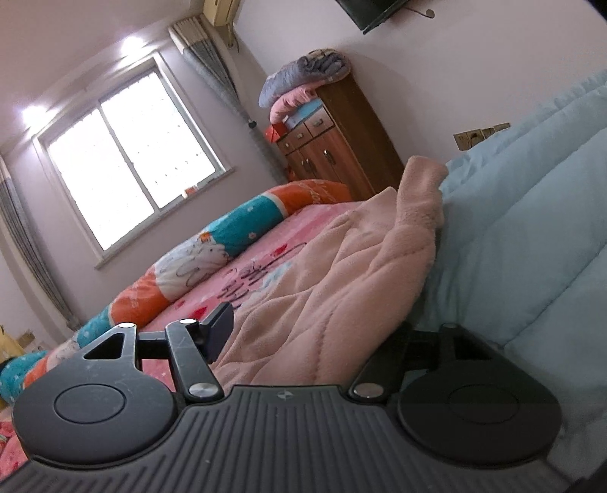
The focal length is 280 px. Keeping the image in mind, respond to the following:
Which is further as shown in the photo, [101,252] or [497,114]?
[101,252]

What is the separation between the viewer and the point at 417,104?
1.251 metres

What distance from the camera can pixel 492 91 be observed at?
83.9cm

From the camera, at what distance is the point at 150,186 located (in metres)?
2.294

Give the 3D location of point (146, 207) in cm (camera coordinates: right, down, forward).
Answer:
(-132.9, -28.0, 228.7)

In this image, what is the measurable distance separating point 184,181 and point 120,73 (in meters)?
1.266

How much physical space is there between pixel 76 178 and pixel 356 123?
245.8 cm

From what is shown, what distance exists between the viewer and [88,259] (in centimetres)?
200.2

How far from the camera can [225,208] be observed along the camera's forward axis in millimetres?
2408

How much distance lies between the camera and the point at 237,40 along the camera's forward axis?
2088 mm

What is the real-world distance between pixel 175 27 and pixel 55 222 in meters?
2.075

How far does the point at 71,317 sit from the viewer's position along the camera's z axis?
184.3 centimetres

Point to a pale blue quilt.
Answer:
(531, 235)

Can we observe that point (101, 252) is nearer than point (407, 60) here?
No

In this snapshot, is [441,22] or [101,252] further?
[101,252]

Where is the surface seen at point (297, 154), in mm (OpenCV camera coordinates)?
(48, -632, 2047)

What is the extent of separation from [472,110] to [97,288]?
2978 millimetres

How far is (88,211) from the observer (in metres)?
2.063
